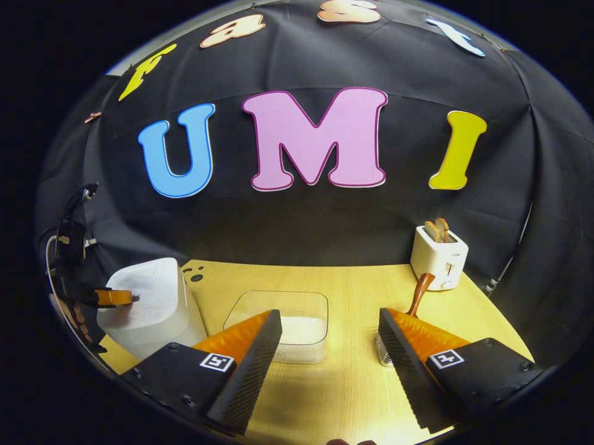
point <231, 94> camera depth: 396 millimeters
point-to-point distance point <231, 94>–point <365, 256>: 707 millimeters
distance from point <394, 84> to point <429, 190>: 371 millimeters
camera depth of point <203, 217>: 618 millimeters
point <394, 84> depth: 347 millimeters
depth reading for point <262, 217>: 598 millimeters
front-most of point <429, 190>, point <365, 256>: point <429, 190>
